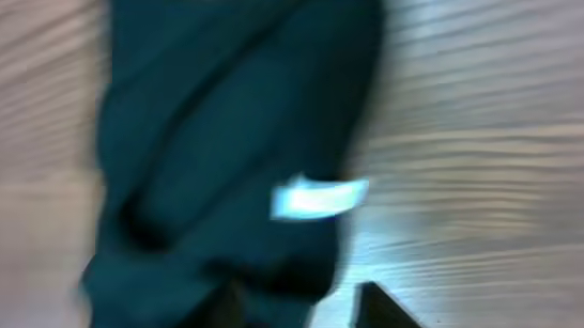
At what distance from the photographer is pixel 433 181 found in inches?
8.51

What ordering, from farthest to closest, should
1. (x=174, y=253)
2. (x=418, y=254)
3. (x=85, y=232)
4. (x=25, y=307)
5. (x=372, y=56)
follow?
(x=25, y=307) → (x=85, y=232) → (x=174, y=253) → (x=418, y=254) → (x=372, y=56)

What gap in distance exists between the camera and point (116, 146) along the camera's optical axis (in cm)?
25.8

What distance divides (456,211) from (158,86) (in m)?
0.21

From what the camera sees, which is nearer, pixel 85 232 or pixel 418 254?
pixel 418 254

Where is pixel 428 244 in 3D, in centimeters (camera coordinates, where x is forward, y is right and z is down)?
(22.9, 9.1, 5.4)

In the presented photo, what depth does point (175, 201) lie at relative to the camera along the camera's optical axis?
0.26 metres

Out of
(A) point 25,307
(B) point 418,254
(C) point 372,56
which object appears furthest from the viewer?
(A) point 25,307

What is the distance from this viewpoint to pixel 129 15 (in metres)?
0.23

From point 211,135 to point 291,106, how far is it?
0.196 ft

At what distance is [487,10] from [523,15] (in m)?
0.02

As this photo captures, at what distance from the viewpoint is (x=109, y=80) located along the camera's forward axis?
9.70 inches

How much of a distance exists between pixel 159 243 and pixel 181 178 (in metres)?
0.06

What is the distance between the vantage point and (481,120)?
7.88 inches

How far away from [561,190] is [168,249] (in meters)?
0.27

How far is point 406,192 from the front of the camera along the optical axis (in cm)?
22.2

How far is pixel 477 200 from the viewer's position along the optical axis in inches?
8.41

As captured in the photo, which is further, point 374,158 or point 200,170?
point 200,170

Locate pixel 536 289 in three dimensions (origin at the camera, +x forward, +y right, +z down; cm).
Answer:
(22.1, 16.0, 8.2)

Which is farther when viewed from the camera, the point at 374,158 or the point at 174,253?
the point at 174,253

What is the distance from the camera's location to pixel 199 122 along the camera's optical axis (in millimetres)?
237

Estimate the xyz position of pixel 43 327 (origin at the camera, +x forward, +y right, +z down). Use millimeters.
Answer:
(343, -248, 163)

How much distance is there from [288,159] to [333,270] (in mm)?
89
